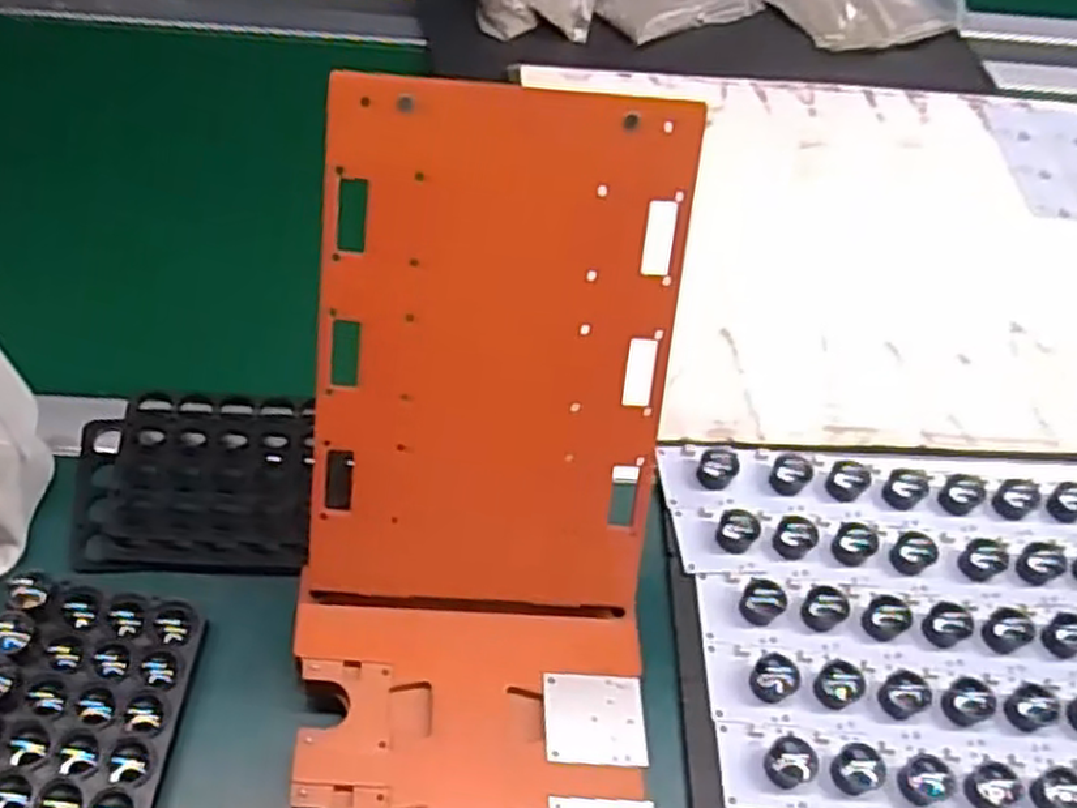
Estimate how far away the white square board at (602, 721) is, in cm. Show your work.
Opposite edges: (543, 721), (644, 721)
True size ≈ 4.8 cm
Apparent size = 644 - 543 = 101 px
Focal length ≈ 960 px
Distance from the camera = focal length * true size / apparent size = 960 * 4.8 / 101 = 45.6 cm
